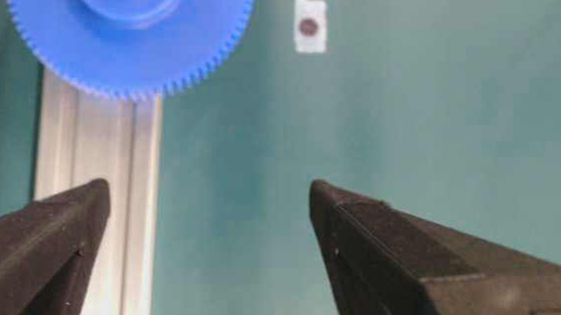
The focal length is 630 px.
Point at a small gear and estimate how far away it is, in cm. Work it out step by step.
Location: (134, 16)
Edge pixels: (13, 17), (249, 17)
Size in the image = 249 - 13 = 236 px
Actual size: about 11.6 cm
Depth = focal length * actual size / size in the image = 630 * 11.6 / 236 = 31.0 cm
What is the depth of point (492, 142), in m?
0.363
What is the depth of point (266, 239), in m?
0.349
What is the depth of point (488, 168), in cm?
36.0
